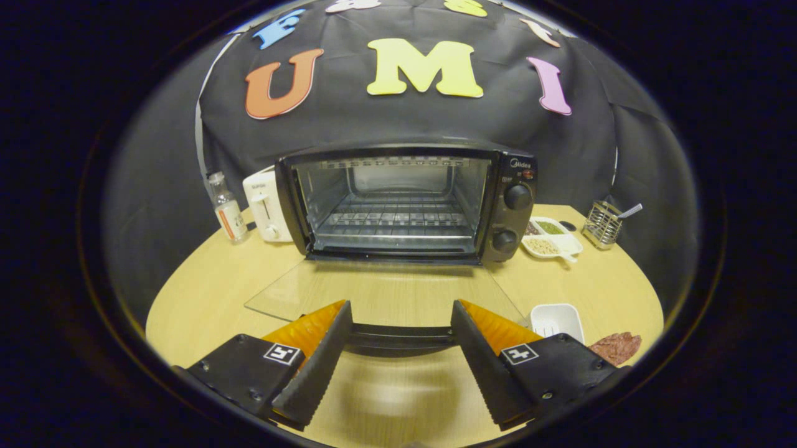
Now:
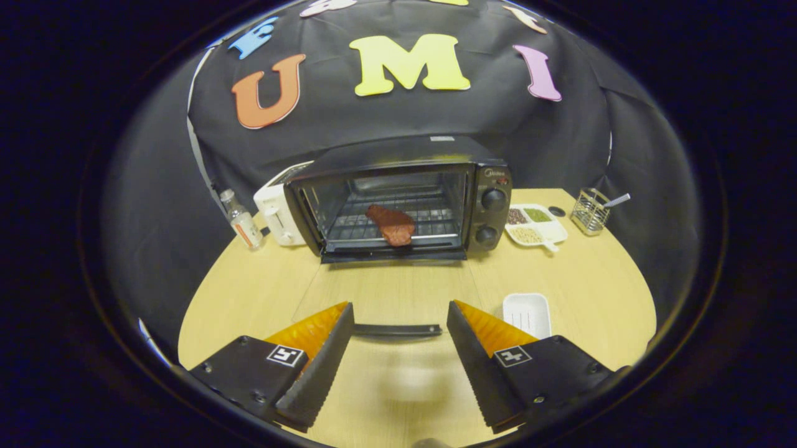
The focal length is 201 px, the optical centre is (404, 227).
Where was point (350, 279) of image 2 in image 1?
[340, 283]
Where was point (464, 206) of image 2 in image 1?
[481, 205]
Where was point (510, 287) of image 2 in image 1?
[528, 300]
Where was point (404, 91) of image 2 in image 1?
[416, 94]
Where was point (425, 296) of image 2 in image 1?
[430, 307]
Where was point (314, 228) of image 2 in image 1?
[302, 218]
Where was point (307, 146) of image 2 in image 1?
[310, 141]
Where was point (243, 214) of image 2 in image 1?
[230, 202]
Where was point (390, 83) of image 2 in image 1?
[403, 85]
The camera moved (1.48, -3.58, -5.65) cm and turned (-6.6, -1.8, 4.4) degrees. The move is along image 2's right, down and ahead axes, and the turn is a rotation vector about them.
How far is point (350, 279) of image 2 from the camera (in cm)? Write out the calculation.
In image 1: (340, 283)
Lens distortion: too large to triangulate
Estimated depth ~ 34.3 cm
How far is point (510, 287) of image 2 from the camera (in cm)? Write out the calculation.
In image 1: (528, 300)
Lens distortion: too large to triangulate
Estimated depth ~ 28.2 cm
